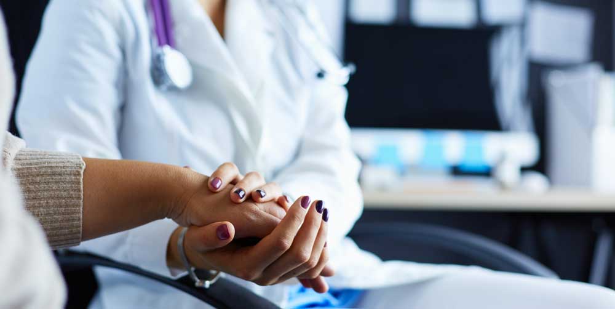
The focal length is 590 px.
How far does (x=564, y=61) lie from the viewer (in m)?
2.41

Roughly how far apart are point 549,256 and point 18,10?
2.07m

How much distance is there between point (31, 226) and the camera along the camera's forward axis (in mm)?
315

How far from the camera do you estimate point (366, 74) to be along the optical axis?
6.67ft

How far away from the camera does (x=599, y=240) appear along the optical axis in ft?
7.58

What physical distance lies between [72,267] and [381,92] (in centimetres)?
137

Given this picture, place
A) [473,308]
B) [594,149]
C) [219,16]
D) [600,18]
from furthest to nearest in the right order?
[600,18]
[594,149]
[219,16]
[473,308]

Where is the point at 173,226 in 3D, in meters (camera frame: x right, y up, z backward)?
(-0.19, -0.10, -0.83)

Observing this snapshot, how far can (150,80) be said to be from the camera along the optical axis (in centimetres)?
90

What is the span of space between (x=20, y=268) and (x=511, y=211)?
7.35ft

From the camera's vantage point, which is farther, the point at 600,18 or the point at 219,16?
the point at 600,18

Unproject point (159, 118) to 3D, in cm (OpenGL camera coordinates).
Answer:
(-23, 6, -91)

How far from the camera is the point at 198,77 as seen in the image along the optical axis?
3.12ft

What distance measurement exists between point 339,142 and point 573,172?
4.62 ft

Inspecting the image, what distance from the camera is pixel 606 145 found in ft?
6.64

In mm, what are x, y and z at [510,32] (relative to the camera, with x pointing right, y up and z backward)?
(797, 479, -2311)

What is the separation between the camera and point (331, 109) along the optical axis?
1108 mm

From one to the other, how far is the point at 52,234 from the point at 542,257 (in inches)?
84.1

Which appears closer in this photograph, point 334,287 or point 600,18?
point 334,287

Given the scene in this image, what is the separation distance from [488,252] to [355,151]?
1014mm

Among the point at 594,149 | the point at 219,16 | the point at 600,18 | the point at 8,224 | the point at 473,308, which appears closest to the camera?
the point at 8,224

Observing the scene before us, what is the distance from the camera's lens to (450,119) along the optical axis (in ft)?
6.89

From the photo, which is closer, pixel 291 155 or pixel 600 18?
pixel 291 155
